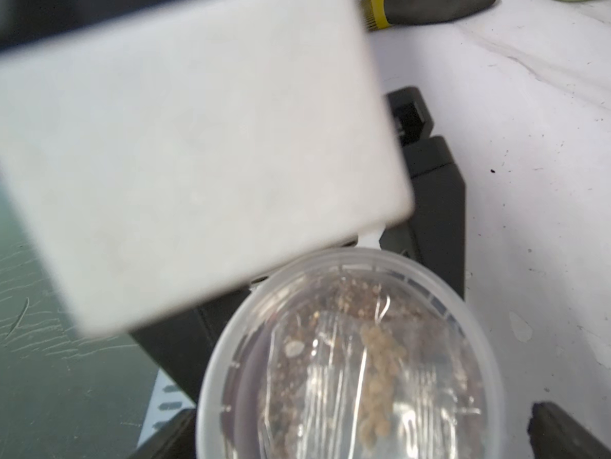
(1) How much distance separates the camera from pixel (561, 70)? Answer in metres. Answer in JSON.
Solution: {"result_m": 0.284}
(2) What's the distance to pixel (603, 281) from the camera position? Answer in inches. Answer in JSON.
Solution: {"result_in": 7.3}
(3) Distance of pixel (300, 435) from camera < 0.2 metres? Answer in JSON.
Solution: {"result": true}
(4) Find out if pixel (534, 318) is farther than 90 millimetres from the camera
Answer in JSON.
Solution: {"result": true}
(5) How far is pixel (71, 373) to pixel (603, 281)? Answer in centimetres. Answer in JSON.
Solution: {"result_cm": 39.5}
